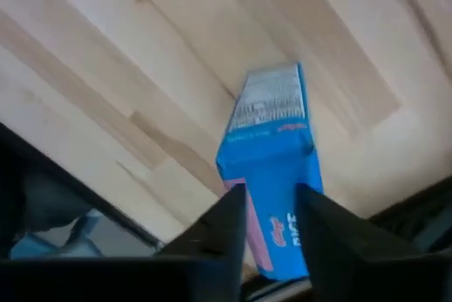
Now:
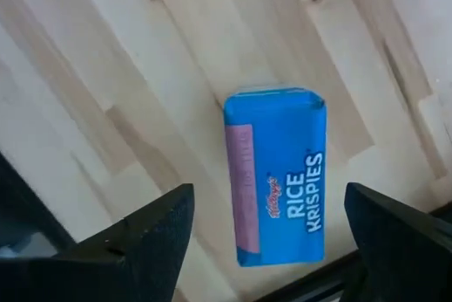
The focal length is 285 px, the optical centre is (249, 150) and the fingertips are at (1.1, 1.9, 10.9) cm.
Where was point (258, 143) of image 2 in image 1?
[254, 193]
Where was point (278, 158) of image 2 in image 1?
[276, 201]
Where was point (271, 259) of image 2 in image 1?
[283, 274]
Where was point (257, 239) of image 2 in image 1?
[269, 262]
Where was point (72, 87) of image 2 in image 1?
[94, 101]
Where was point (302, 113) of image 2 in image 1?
[293, 158]
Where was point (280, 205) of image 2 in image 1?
[285, 237]
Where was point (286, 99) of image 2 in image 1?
[276, 140]
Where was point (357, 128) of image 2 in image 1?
[381, 93]
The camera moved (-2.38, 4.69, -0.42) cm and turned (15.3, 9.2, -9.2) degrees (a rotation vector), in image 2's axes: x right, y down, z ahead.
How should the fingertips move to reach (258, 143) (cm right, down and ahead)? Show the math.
In image 1: (254, 193)
Lens distortion: small
Corrected for the turn = (254, 193) rotated by (-15.3, -9.2, 9.2) degrees = (192, 273)
Disparity in y = 273 - 143 = 130 px
Pixels from centre = 273 - 150 = 123 px
Depth = (focal length * move down - pixels from centre * move ahead) / disparity = (285 * 4.69 - 123 * (-0.42)) / 130 = (1336.65 - (-51.66)) / 130 = 1388.31 / 130 = 10.7 cm
Right of the camera = (x - centre x) * depth / focal length = (258 - 249) * 10.7 / 285 = 0.3 cm
Down from the camera = (y - centre y) * depth / focal length = (143 - 150) * 10.7 / 285 = -0.3 cm
From the fingertips = (right, down, depth) - fingertips = (0.3, -0.3, 10.7) - (1.1, 1.9, 10.9) = (-0.8, -2.2, -0.2) cm
Is that point where the fingertips would close? no
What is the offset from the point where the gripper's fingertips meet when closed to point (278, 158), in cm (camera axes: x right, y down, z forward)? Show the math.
In image 1: (276, 201)
Lens distortion: small
Corrected for the turn = (276, 201) rotated by (-15.3, -9.2, 9.2) degrees = (215, 286)
Disparity in y = 286 - 158 = 128 px
Pixels from centre = 286 - 150 = 136 px
Depth = (focal length * move down - pixels from centre * move ahead) / disparity = (285 * 4.69 - 136 * (-0.42)) / 128 = (1336.65 - (-57.12)) / 128 = 1393.77 / 128 = 10.9 cm
Right of the camera = (x - centre x) * depth / focal length = (278 - 249) * 10.9 / 285 = 1.1 cm
Down from the camera = (y - centre y) * depth / focal length = (158 - 150) * 10.9 / 285 = 0.3 cm
From the fingertips = (right, down, depth) - fingertips = (1.1, 0.3, 10.9) - (1.1, 1.9, 10.9) = (0.0, -1.6, 0.0) cm
Is that point where the fingertips would close? maybe
